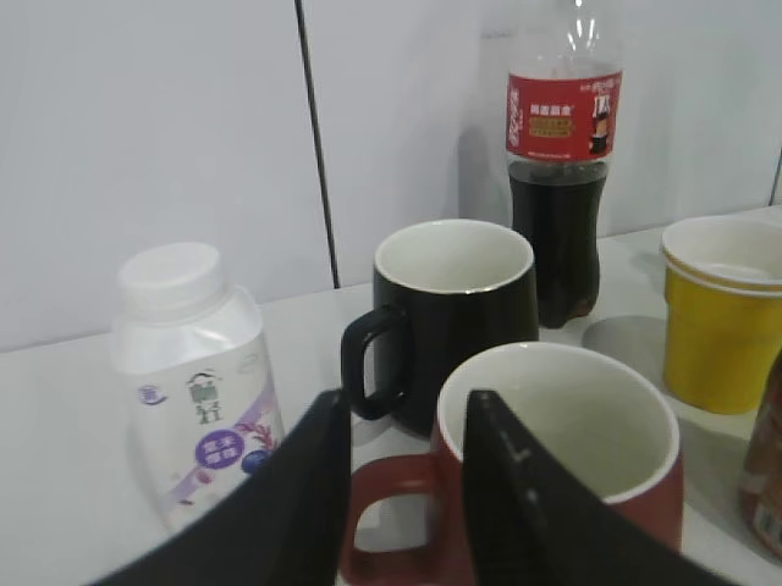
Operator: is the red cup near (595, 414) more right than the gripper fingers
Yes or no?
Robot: Yes.
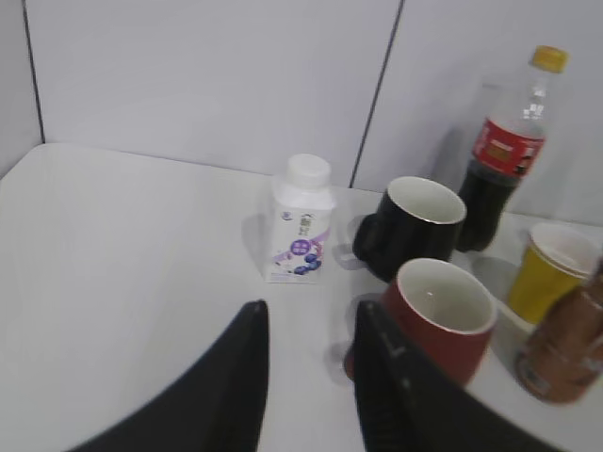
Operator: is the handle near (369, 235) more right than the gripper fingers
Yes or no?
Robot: Yes.
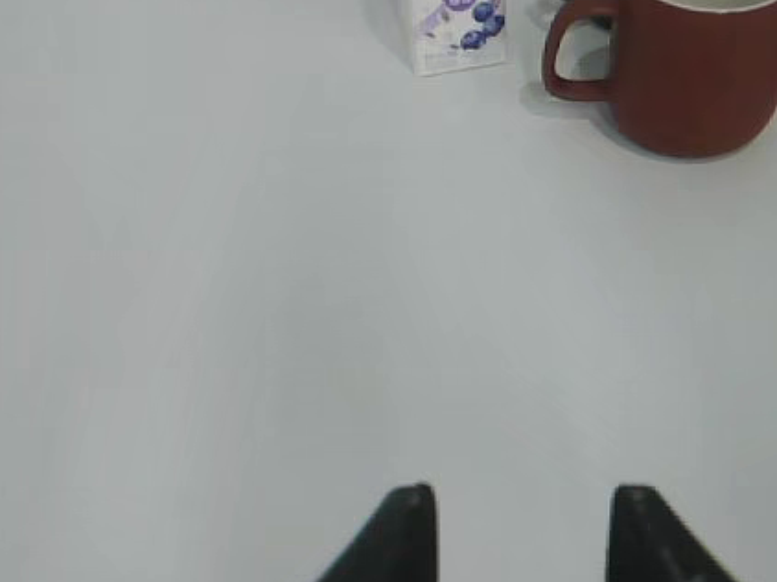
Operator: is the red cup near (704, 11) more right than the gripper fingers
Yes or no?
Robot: Yes.
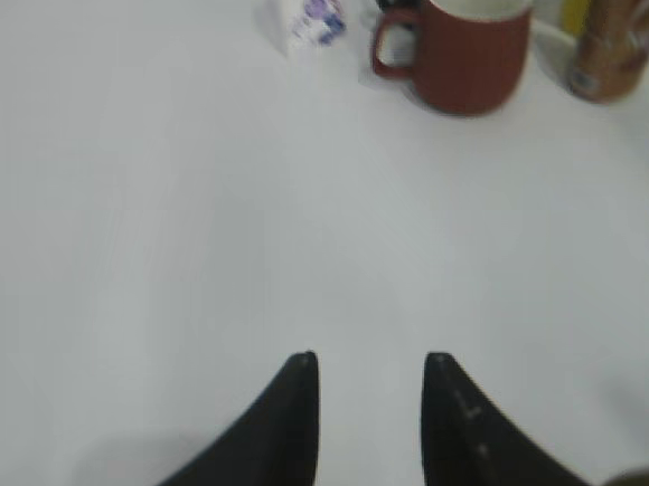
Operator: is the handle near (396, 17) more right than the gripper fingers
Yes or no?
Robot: Yes.
